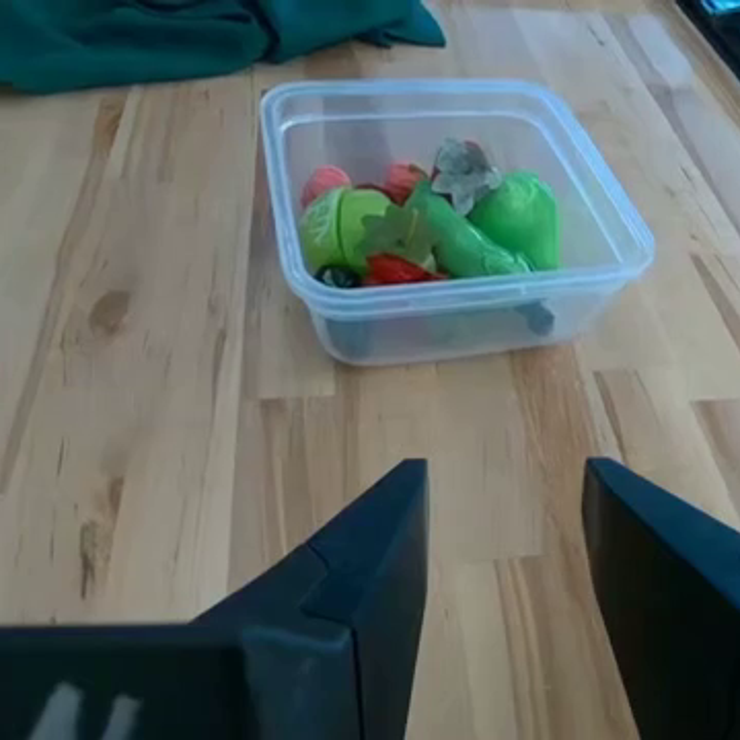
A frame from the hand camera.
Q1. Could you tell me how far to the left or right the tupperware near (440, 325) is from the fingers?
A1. Left: 1.7 centimetres

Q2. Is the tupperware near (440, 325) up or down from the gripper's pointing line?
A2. Down

